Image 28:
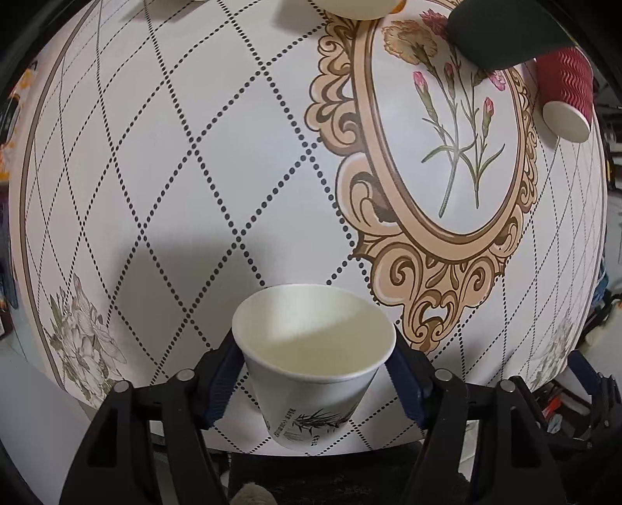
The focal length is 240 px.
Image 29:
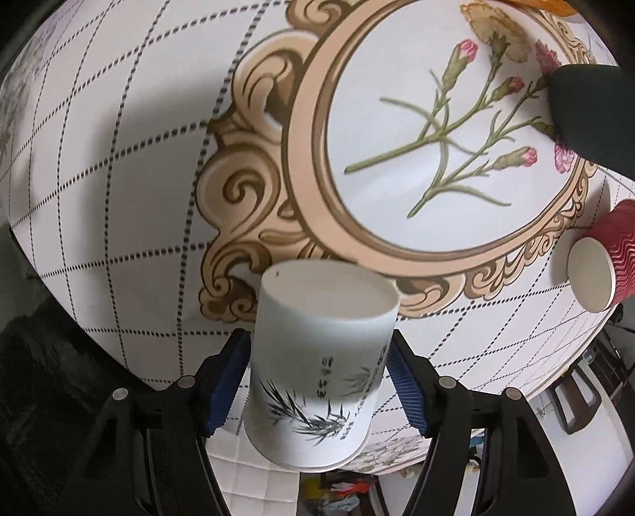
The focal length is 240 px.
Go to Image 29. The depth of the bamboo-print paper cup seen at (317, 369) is 7 centimetres.
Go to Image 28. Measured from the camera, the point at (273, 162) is 13 centimetres away.
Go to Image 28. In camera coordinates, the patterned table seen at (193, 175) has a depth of 12 centimetres.
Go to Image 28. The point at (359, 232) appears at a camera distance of 14 centimetres.
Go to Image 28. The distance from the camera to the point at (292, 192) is 13 centimetres.
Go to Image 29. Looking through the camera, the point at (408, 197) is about 10 centimetres away.
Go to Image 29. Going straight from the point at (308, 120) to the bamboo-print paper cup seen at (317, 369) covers 9 centimetres.
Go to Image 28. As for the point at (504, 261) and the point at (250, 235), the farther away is the point at (504, 261).
